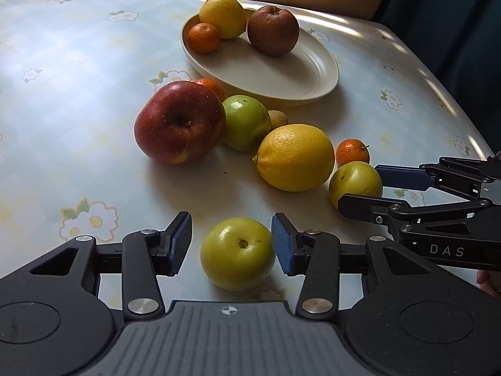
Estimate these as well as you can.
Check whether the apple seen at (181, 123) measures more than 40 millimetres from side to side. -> yes
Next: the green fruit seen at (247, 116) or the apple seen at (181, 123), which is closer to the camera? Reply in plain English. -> Looking at the green fruit seen at (247, 116) and the apple seen at (181, 123), what sits nearer the lens is the apple.
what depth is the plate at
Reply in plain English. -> The plate sits 348 millimetres from the camera.
